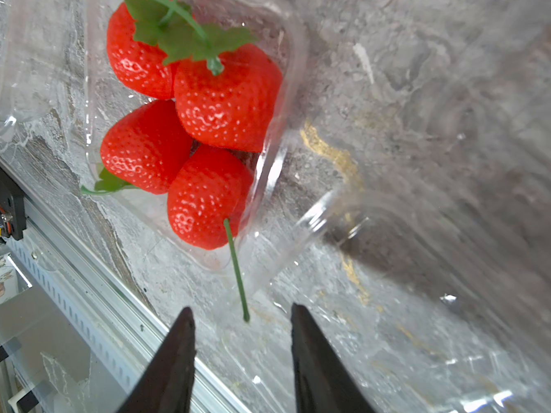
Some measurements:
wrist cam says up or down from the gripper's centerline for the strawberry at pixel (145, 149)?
up
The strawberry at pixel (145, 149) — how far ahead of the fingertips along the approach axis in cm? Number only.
4.6
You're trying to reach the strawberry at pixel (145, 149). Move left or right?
left
